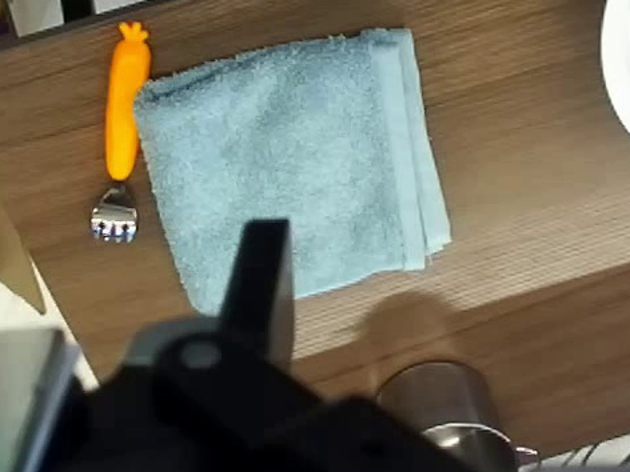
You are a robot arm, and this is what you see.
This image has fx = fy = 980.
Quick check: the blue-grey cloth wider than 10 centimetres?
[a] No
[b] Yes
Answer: b
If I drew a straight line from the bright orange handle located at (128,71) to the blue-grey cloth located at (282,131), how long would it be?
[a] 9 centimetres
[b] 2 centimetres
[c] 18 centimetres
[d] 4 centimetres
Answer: a
